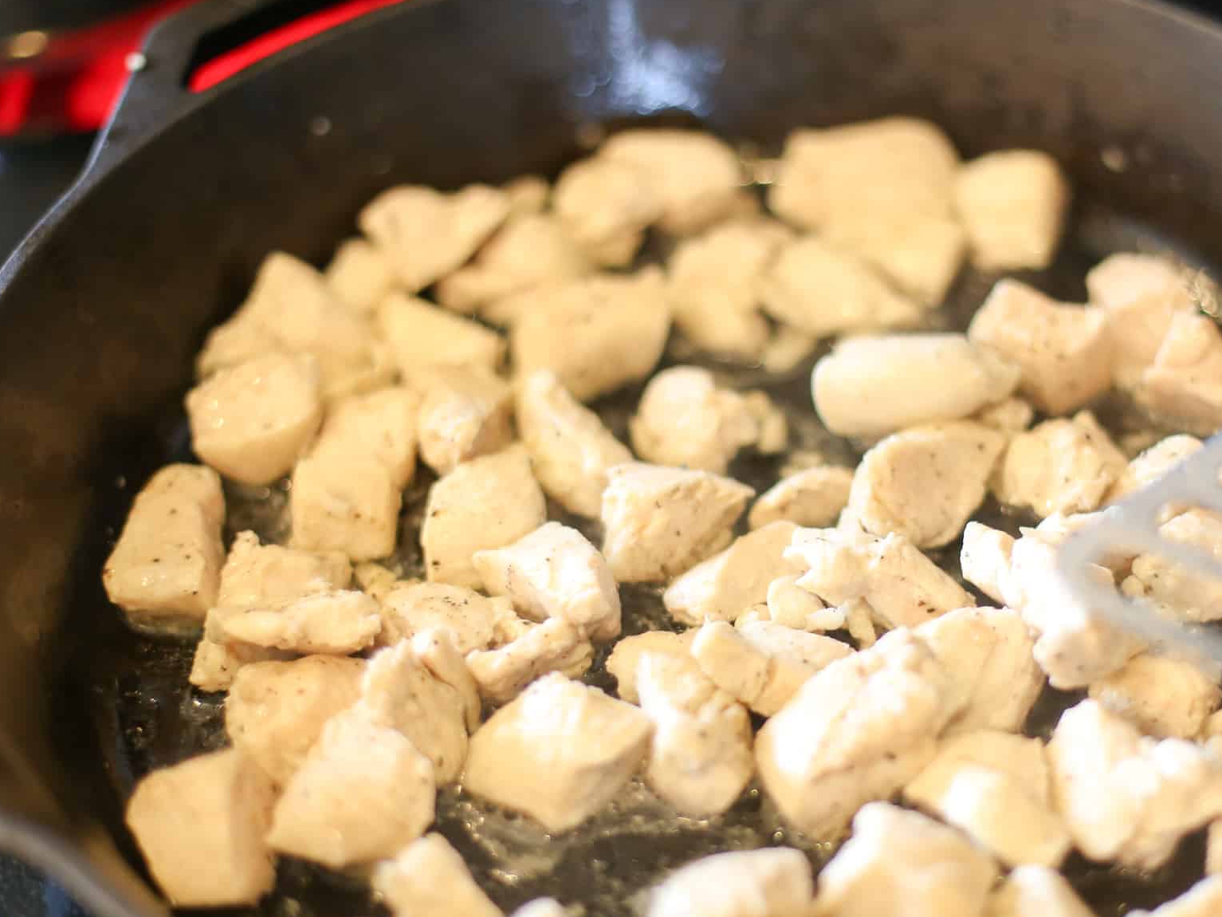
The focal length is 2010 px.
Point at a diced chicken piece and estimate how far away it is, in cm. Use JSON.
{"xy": [905, 381], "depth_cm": 37.4}
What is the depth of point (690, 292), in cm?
41.0
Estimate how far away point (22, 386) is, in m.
0.346
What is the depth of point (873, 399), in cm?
37.7
